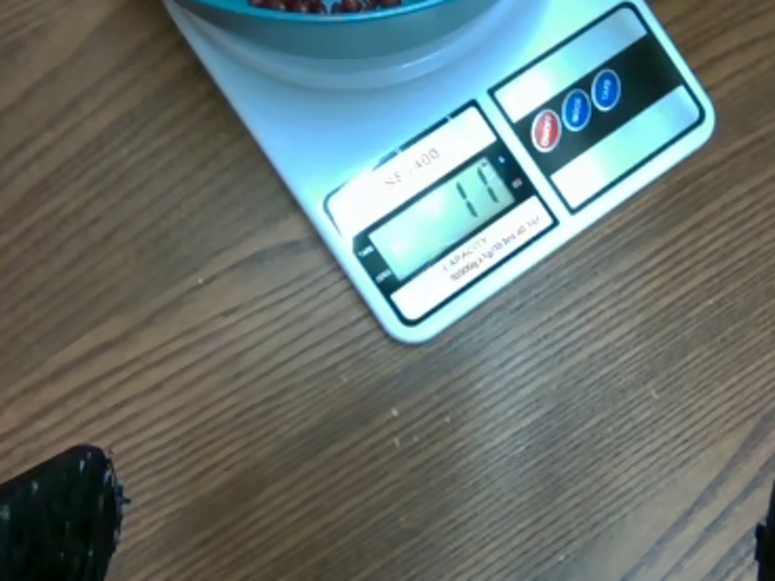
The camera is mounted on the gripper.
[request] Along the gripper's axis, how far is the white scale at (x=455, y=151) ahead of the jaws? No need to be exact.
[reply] Approx. 167 mm.
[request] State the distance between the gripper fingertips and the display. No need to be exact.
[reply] Approx. 160 mm.
